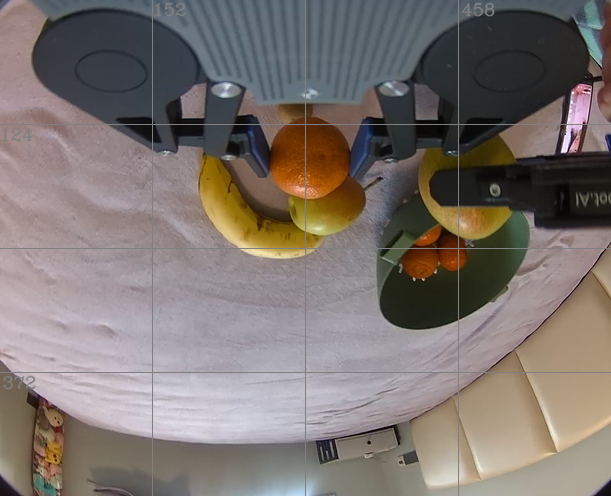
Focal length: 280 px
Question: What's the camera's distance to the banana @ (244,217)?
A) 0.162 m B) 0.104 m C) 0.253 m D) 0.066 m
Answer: C)

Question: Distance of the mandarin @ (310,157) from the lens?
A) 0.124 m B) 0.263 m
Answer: A)

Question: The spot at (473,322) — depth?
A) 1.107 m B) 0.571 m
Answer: B)

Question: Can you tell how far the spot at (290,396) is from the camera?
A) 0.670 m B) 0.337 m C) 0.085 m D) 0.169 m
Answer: A)

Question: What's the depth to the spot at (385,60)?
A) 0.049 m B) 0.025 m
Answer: A)

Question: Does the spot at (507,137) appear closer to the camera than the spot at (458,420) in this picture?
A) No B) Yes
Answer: B)

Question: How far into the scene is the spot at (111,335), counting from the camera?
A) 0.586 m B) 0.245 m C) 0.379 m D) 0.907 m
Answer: C)

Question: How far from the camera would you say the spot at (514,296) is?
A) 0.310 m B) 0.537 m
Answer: B)

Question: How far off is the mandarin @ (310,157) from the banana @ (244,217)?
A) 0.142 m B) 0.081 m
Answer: A)

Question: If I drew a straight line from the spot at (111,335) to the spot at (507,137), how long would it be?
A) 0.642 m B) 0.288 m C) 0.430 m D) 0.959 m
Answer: A)

